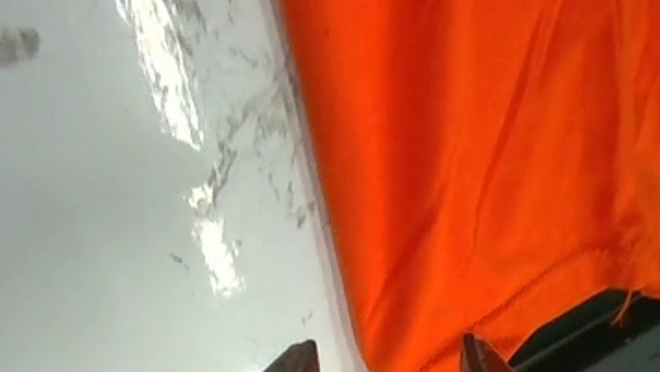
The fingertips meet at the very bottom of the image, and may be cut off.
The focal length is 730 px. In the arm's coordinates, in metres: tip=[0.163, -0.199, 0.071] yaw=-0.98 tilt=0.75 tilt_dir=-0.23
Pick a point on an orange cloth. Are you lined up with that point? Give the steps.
Orange cloth: pixel (537, 8)
Going straight down, the gripper lands at: (254, 259)
Offset right in the image ~ 0.094 m
Offset up in the image ~ 0.062 m
Image right, in the arm's axes = (cos(yaw), sin(yaw)) = (cos(-0.98), sin(-0.98)) = (0.557, -0.830)
Image up, in the arm's axes = (-sin(yaw), cos(yaw)) = (0.830, 0.557)
Move = offset right * image right + offset up * image up = 0.094 * (0.557, -0.830) + 0.062 * (0.830, 0.557) = (0.104, -0.043) m
Goal = tip + move = (0.163, -0.199) + (0.104, -0.043) = (0.267, -0.242) m
Distance to move = sqrt(0.104**2 + (-0.043)**2) = 0.113 m
Lined up (within 0.02 m)? 0.113 >= 0.02, so no
